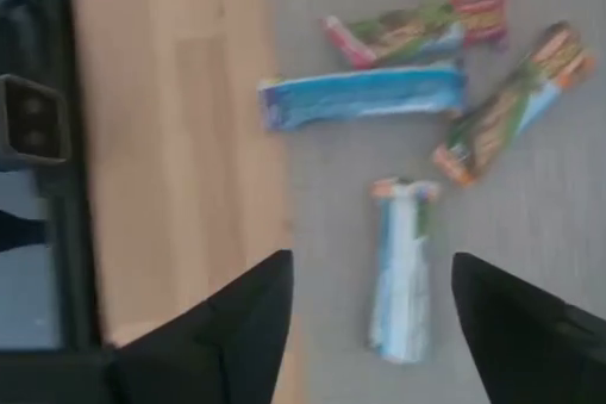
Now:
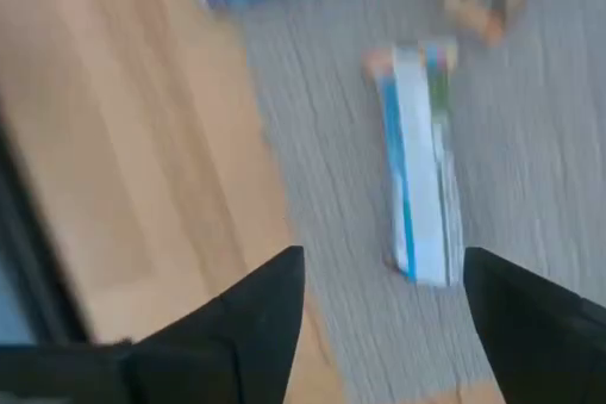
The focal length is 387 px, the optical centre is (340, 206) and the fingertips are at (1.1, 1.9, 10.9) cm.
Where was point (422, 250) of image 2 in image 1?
[395, 331]
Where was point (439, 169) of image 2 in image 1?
[416, 274]
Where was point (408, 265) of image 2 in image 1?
[383, 341]
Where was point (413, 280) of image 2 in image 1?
[385, 353]
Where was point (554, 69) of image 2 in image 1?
[507, 215]
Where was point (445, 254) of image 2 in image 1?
[412, 339]
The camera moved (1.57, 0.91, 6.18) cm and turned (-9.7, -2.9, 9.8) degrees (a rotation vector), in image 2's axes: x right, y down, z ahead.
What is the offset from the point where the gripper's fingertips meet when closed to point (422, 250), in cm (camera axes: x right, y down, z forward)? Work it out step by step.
In image 1: (395, 331)
Lens distortion: small
With the camera's turn undone = (395, 331) rotated by (9.7, 2.9, -9.8) degrees = (427, 251)
Parallax in x = 427 - 422 = 5 px, too small to triangulate
Depth ≈ 17.4 cm
Right of the camera = (x - centre x) · depth / focal length = (422 - 340) · 17.4 / 387 = 3.7 cm
Down from the camera = (y - centre y) · depth / focal length = (250 - 206) · 17.4 / 387 = 2.0 cm
From the fingertips = (right, down, depth) - fingertips = (3.7, 2.0, 17.4) - (1.1, 1.9, 10.9) = (2.6, 0.1, 6.5) cm
Would the fingertips close on that exact spot? no
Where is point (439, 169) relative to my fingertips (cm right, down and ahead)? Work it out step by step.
In image 1: (416, 274)
Lens distortion: small
With the camera's turn undone = (416, 274) rotated by (9.7, 2.9, -9.8) degrees = (440, 193)
Parallax in y = 193 - 169 = 24 px
Pixels from centre = 193 - 206 = -13 px
Depth = (focal length · move down - pixels from centre · move ahead) / parallax = (387 · 0.91 - (-13) · 6.18) / 24 = (352.17 - (-80.34)) / 24 = 432.51 / 24 = 18.0 cm
Right of the camera = (x - centre x) · depth / focal length = (439 - 340) · 18.0 / 387 = 4.6 cm
Down from the camera = (y - centre y) · depth / focal length = (169 - 206) · 18.0 / 387 = -1.7 cm
From the fingertips = (right, down, depth) - fingertips = (4.6, -1.7, 18.0) - (1.1, 1.9, 10.9) = (3.5, -3.6, 7.1) cm
Would the fingertips close on that exact spot? no
